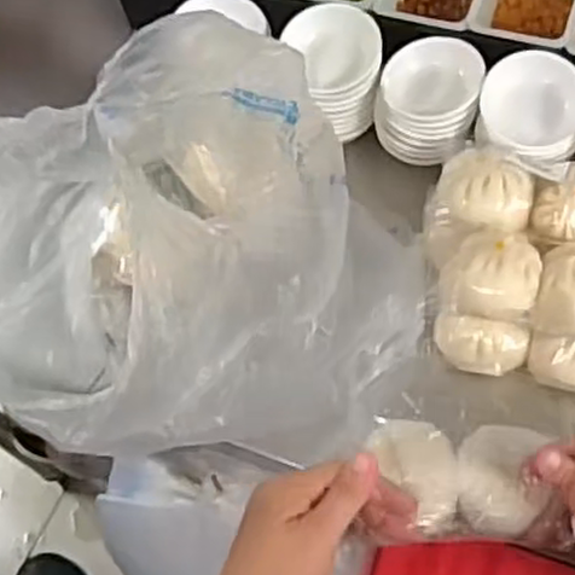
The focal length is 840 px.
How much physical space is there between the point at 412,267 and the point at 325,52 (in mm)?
177

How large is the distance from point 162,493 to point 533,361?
31.7 cm

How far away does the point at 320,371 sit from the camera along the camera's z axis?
501 millimetres

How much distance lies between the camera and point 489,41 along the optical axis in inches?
22.78

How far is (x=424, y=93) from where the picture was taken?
1.929 ft

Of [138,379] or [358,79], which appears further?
[358,79]

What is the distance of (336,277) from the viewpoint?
0.48m

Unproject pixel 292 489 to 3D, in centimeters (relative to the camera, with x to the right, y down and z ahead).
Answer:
(0.4, 10.5, 44.6)

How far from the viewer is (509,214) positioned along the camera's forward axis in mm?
516

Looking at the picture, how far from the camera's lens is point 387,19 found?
1.962 ft

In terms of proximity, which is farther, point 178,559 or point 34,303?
point 178,559

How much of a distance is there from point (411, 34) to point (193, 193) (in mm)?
278

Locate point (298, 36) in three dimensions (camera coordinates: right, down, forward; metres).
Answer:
(0.009, -0.180, 0.604)

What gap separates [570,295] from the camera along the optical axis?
480 millimetres

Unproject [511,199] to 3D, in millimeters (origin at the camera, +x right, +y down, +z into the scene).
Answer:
(142, -56, 519)

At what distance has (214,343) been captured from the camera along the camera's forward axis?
0.42 meters

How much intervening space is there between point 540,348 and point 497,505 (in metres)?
0.11

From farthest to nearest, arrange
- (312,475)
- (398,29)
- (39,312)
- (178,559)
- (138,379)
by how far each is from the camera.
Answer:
(178,559)
(398,29)
(39,312)
(312,475)
(138,379)

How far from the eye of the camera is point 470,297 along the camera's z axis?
0.49 m

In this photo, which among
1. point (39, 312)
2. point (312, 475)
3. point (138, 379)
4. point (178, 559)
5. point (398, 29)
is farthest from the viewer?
point (178, 559)

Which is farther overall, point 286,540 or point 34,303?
point 34,303

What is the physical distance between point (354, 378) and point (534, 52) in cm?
25.4

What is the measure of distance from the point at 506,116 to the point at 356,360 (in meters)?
0.20
